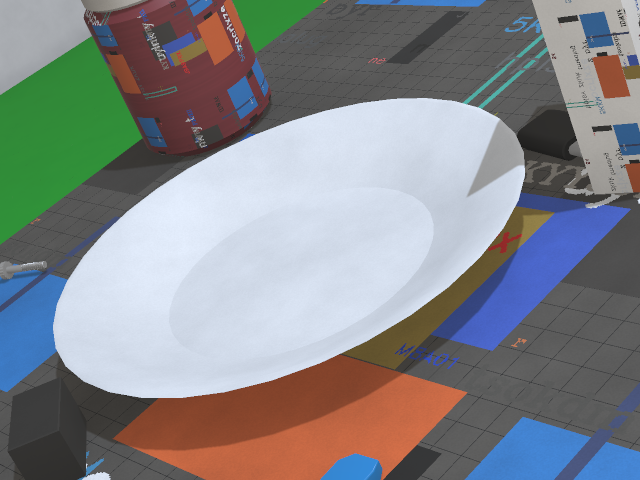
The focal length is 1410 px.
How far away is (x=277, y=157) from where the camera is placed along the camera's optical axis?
0.72 metres

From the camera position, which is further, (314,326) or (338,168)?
(338,168)

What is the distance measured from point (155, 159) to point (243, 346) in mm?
242

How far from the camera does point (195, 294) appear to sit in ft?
2.17

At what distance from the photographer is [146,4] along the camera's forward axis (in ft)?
2.49

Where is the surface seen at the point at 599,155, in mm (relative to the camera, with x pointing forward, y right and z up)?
(598, 119, 36)

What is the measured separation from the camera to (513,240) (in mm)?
607

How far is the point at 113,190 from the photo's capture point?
808 millimetres

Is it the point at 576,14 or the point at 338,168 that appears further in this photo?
the point at 338,168

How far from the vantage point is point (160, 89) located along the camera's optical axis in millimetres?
780

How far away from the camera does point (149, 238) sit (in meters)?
0.70

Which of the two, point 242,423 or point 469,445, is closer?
point 469,445

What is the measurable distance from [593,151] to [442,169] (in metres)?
0.09

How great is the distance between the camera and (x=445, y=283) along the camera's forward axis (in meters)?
0.55

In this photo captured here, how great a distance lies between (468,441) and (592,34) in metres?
0.17

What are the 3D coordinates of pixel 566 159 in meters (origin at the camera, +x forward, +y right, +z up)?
(0.643, 0.112, 0.037)

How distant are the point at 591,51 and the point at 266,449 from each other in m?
0.20
